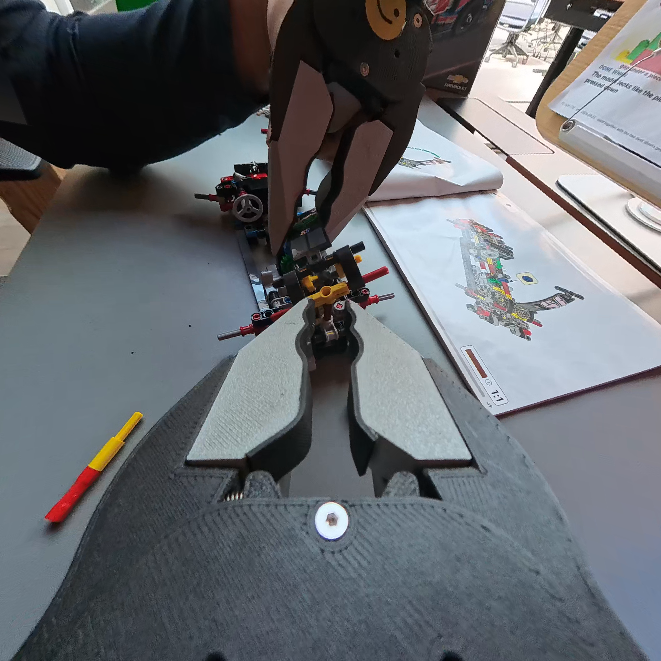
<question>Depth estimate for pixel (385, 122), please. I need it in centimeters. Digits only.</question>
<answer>17.5</answer>
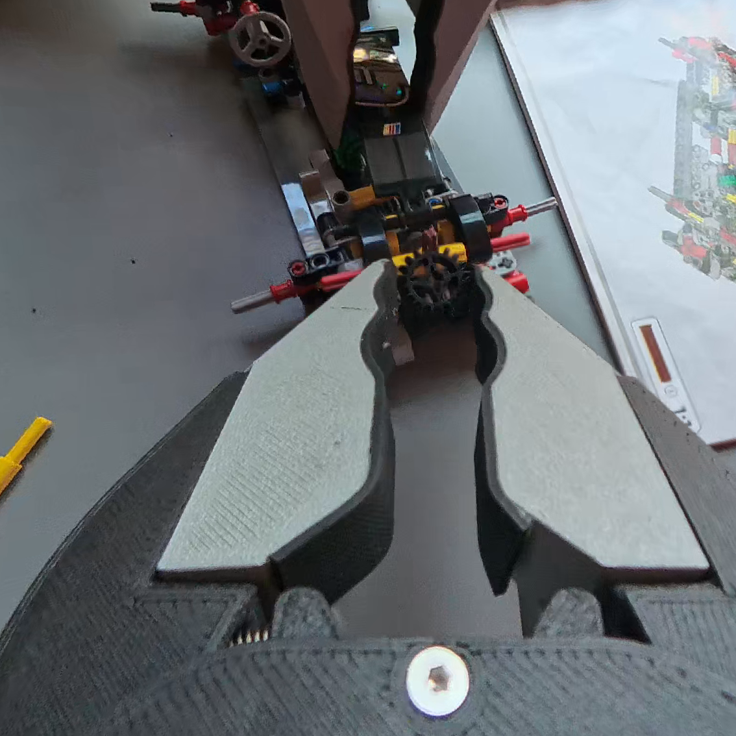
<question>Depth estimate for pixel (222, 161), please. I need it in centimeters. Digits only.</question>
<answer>24.3</answer>
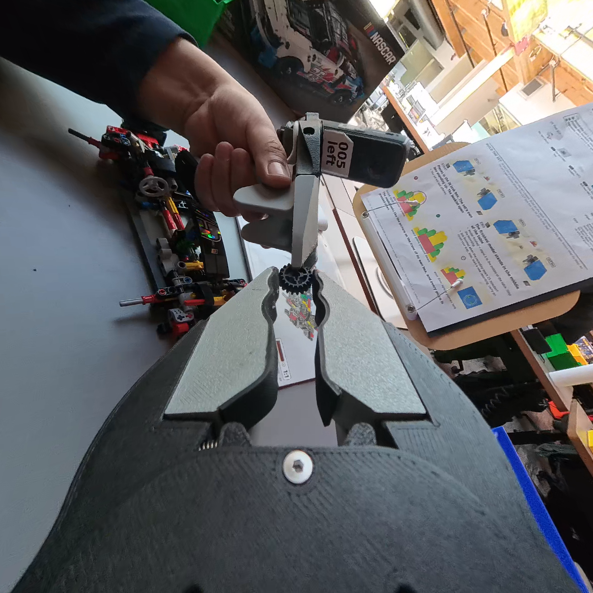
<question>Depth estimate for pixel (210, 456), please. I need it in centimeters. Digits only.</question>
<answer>5.1</answer>
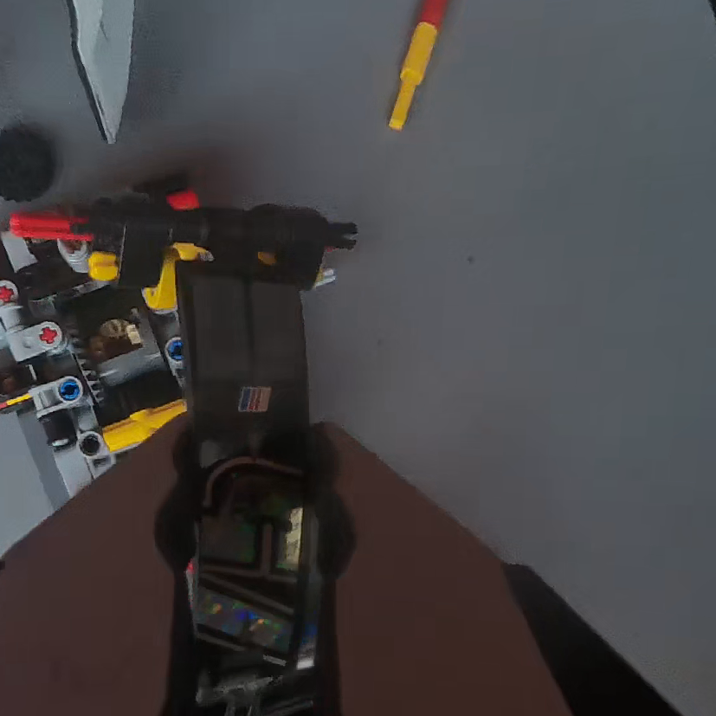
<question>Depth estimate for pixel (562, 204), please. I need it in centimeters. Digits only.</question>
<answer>25.4</answer>
